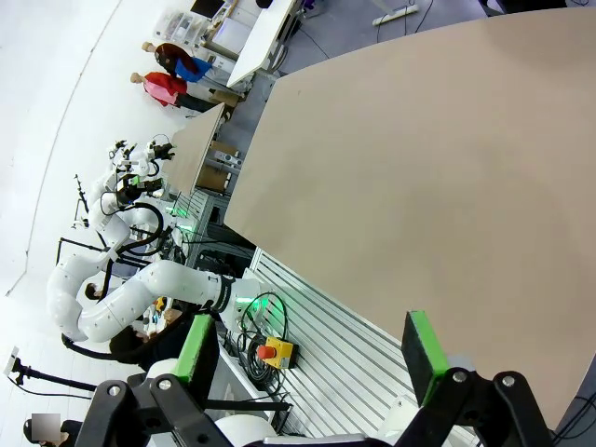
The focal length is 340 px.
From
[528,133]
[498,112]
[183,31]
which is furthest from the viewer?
[183,31]

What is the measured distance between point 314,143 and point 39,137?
16.988 feet

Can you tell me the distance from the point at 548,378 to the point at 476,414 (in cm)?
30.8

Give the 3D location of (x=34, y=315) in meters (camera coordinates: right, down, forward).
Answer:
(-4.062, 1.322, 3.951)

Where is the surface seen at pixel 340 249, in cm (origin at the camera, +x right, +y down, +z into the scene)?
(8.1, 3.9, 66.2)

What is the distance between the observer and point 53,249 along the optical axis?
4536 mm

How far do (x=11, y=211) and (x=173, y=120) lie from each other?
312.2 centimetres

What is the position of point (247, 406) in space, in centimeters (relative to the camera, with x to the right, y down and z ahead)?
(-12.2, 41.5, 71.2)

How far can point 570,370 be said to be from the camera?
268mm

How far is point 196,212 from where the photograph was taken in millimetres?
2191

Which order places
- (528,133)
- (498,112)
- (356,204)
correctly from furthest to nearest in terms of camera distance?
1. (356,204)
2. (498,112)
3. (528,133)

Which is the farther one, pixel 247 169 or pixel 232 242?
pixel 232 242

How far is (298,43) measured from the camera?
3562 millimetres

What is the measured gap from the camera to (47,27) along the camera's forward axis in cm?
339.9

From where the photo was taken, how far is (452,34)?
1.784 ft

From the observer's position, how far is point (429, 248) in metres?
0.490

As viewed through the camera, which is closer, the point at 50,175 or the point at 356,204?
the point at 356,204

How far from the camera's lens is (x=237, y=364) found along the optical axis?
1.077 metres

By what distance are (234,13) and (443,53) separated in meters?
4.187

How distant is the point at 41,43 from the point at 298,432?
577.1 cm

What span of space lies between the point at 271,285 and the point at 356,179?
551 mm

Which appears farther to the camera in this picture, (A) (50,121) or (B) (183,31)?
(B) (183,31)

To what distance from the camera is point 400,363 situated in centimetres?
61.7
